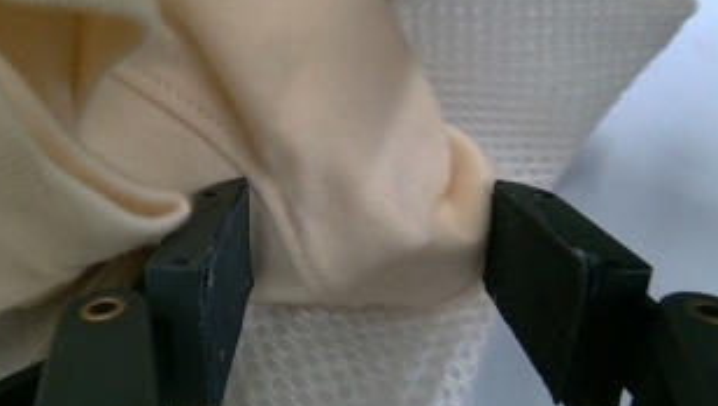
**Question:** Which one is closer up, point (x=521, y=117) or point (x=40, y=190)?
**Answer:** point (x=40, y=190)

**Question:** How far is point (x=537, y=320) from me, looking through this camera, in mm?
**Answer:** 82 millimeters

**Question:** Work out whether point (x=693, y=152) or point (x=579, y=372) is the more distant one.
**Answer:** point (x=693, y=152)

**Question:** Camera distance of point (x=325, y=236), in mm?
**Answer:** 97 millimeters

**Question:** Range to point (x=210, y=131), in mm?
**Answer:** 93 millimeters

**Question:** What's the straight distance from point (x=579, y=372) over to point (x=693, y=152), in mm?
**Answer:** 138 millimeters

